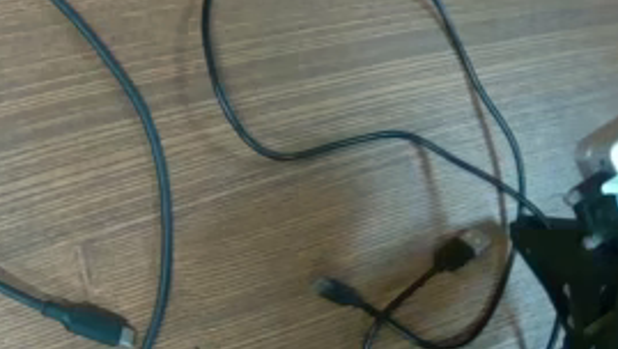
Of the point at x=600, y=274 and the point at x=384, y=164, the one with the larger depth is the point at x=384, y=164.
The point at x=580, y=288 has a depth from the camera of 32.1 cm.
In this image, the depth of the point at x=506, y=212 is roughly 41.0 cm.
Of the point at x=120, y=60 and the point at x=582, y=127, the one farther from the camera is the point at x=582, y=127.
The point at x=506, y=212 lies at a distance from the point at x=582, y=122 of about 7.9 cm.
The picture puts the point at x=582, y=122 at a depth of 43.8 cm.
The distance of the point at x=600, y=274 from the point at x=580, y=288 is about 1.5 cm.
